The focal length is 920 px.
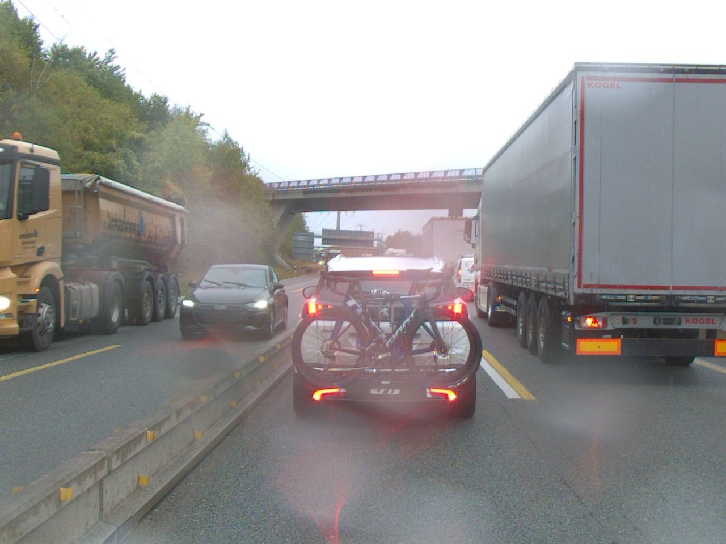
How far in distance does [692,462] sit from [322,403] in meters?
3.03

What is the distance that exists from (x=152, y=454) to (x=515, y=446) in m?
3.21

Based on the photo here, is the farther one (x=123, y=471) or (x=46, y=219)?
(x=46, y=219)

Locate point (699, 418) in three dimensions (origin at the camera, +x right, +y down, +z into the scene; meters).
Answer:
(3.42, 1.43, 9.14)

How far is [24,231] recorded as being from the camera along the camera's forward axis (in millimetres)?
15247

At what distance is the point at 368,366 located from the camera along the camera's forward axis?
7859mm

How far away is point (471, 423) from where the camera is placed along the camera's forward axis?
8.35 meters

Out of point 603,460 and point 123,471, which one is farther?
point 603,460

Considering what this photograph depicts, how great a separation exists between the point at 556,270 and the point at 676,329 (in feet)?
7.60

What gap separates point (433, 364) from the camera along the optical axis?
26.2ft

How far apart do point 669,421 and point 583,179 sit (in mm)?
3427

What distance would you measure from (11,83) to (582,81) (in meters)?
38.5

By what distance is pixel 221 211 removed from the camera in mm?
69629

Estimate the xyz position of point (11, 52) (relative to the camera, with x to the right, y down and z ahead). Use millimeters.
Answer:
(-14350, -8592, 38469)

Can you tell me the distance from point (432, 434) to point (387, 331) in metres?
1.09

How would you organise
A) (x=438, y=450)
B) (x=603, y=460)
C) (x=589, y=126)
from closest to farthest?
(x=603, y=460) → (x=438, y=450) → (x=589, y=126)

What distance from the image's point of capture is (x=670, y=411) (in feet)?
31.2

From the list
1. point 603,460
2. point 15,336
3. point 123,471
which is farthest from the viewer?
point 15,336

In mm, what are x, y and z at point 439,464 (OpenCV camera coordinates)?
(645, 1556, 7723)

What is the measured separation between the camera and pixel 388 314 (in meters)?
8.31

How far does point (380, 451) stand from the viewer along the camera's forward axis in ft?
25.3

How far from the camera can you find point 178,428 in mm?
6929

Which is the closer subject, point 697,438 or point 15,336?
point 697,438
